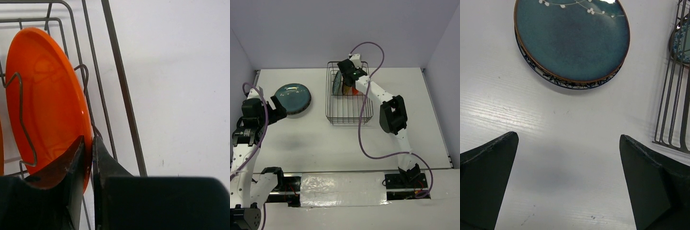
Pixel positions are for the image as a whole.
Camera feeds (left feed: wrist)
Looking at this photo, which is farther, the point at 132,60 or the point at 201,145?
the point at 201,145

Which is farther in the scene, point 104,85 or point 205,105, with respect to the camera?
point 205,105

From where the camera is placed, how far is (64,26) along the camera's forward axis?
0.891ft

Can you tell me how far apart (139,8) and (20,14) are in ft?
0.577

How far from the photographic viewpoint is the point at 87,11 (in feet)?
0.942

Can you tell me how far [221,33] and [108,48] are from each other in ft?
0.766

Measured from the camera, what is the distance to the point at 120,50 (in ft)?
0.977

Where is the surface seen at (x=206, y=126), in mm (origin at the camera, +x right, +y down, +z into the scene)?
(151, 20, 361)

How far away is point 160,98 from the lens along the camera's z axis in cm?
32.7

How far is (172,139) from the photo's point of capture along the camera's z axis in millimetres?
329

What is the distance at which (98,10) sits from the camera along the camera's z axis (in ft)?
0.963

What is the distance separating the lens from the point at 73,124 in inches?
6.23

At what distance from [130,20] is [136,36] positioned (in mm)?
24

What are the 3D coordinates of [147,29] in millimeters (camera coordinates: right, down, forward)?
(50, -132, 327)

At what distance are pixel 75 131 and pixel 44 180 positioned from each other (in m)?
0.085

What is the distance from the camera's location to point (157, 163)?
12.39 inches

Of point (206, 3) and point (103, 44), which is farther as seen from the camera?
point (206, 3)
